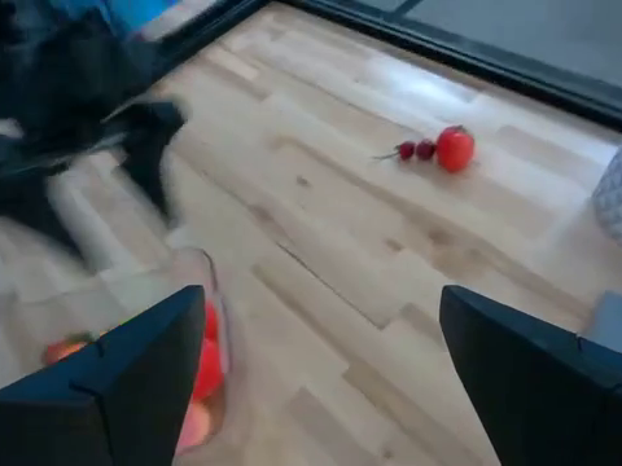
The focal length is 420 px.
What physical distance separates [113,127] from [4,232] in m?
0.415

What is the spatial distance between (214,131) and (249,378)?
14.48 inches

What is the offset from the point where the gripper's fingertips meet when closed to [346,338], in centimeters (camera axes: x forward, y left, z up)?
(30.8, -2.8, -8.6)

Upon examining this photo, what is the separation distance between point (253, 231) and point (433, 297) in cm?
21.8

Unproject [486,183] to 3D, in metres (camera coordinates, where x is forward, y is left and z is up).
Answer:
(0.488, -0.199, 0.057)

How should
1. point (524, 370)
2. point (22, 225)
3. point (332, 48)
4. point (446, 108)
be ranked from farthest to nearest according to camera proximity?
point (332, 48), point (446, 108), point (22, 225), point (524, 370)

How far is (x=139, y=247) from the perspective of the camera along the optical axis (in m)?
0.523

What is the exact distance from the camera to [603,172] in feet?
1.543

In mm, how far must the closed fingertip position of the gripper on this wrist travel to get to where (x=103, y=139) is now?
255

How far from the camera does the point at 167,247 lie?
0.515m

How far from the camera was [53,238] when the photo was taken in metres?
0.261

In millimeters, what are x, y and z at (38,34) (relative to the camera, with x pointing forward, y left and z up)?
(259, 174, 127)

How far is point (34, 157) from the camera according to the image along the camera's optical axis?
0.243 m

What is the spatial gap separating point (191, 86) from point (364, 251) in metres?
0.434

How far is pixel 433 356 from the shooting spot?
394mm

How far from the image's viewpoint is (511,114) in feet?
1.761

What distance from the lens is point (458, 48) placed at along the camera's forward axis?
606mm

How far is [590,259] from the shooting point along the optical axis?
16.52 inches

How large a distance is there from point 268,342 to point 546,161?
0.372 metres

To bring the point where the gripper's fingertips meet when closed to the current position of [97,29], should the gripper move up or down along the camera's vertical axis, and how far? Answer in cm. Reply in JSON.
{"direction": "up", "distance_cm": 13.8}

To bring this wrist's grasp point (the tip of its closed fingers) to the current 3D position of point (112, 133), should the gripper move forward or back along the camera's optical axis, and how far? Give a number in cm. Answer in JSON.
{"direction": "forward", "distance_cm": 18.9}

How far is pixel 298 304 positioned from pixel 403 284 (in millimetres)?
111

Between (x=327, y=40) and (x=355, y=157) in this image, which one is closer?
(x=355, y=157)

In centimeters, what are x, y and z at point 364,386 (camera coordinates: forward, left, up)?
(38.9, -4.9, -14.0)

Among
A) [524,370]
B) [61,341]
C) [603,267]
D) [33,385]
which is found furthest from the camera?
[61,341]

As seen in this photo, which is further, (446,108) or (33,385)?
(446,108)
